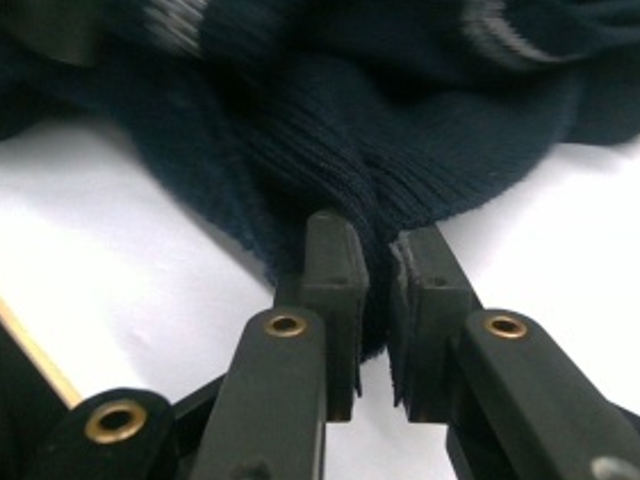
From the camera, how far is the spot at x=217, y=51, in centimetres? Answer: 11.2
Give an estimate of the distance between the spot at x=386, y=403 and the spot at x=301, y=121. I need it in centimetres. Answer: 7.3
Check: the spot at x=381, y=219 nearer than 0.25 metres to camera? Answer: yes
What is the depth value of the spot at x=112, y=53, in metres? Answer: 0.138
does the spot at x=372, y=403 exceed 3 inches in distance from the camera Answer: yes
